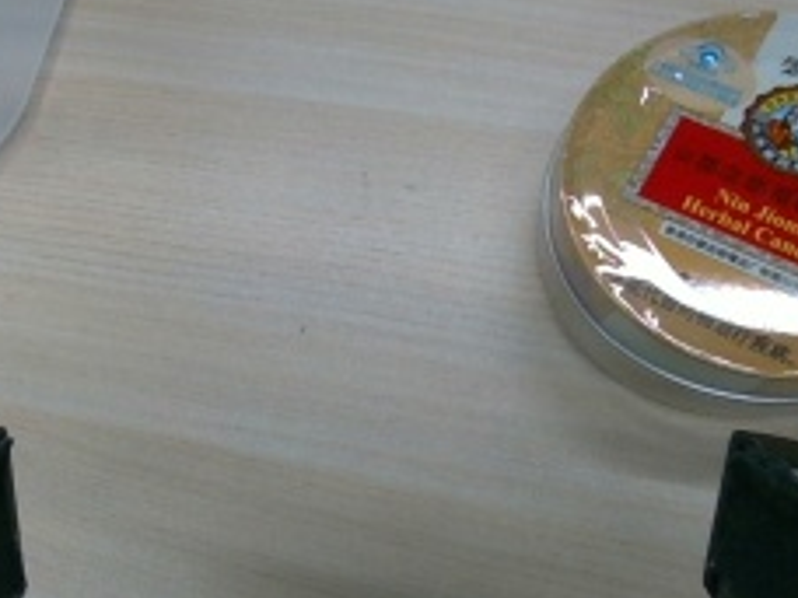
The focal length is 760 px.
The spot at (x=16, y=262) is 0 inches above the table.
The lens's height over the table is 6 inches.
